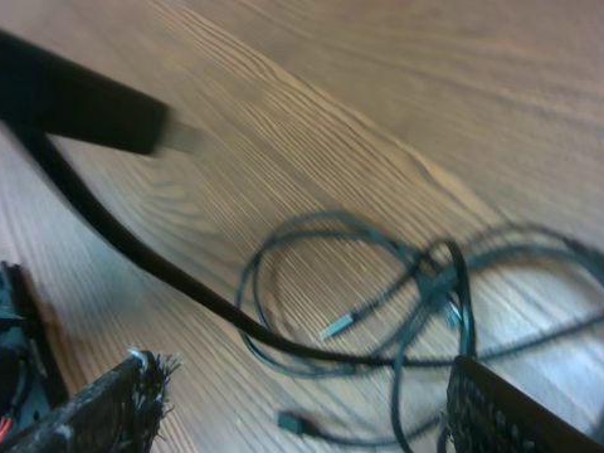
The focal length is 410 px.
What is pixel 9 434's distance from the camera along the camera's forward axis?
0.356m

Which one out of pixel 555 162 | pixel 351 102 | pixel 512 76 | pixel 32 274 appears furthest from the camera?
pixel 32 274

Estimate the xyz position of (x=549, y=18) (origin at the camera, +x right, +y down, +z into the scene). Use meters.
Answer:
(0.198, -0.167, 0.319)

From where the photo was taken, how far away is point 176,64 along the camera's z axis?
498 millimetres

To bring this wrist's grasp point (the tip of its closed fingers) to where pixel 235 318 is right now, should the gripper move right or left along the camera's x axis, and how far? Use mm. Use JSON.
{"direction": "left", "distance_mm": 54}

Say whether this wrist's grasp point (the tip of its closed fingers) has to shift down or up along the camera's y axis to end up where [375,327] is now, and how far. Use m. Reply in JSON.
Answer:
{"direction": "down", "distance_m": 0.037}

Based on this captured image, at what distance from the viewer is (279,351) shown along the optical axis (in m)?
0.311

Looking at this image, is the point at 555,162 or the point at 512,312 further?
the point at 555,162

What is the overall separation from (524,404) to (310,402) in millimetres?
241

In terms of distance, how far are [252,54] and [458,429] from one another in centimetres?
43.8

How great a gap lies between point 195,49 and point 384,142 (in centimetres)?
28.9

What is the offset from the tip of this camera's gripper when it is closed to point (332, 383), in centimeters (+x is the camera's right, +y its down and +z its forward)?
(2.0, 7.6, 19.2)

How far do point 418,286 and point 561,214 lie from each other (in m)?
0.105

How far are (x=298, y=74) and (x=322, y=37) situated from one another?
48 mm

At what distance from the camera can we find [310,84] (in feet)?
1.301

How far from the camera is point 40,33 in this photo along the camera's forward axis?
0.687 metres

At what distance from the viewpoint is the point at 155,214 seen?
419mm

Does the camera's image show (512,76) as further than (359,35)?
No

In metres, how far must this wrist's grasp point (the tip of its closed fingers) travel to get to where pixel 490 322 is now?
0.205

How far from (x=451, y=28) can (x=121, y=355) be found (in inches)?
16.35

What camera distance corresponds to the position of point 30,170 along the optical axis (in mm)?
546

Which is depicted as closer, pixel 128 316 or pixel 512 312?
pixel 512 312

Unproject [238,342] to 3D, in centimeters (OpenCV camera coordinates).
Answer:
(-5.1, 9.3, 32.8)

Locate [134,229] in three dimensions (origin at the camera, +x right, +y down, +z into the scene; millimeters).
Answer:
(-173, 3, 424)

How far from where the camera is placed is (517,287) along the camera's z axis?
260 mm

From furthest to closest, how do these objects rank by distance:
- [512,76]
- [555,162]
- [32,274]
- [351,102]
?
[32,274] > [351,102] > [512,76] > [555,162]

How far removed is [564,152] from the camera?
27.8cm
